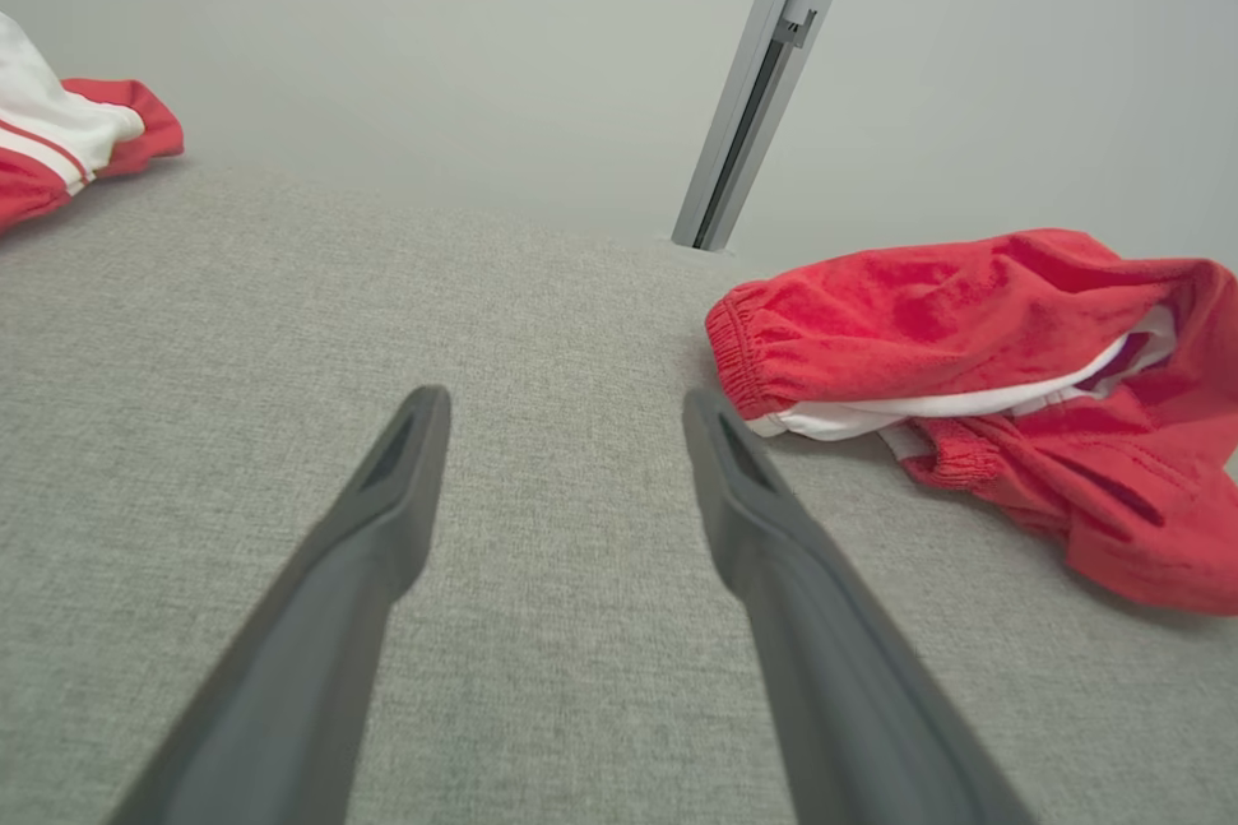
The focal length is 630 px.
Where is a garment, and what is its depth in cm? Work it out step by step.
Pixel: (1044, 365)
Endpoints: (707, 329), (1237, 445)
Size in the image = √((1237 - 707)² + (445 - 329)²) = 543 px
Real size ≈ 19.5 cm
Depth = focal length × real size / size in the image = 630 × 19.5 / 543 = 22.6 cm
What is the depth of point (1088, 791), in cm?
16.8
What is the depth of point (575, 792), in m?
0.143
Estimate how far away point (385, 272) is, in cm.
29.7
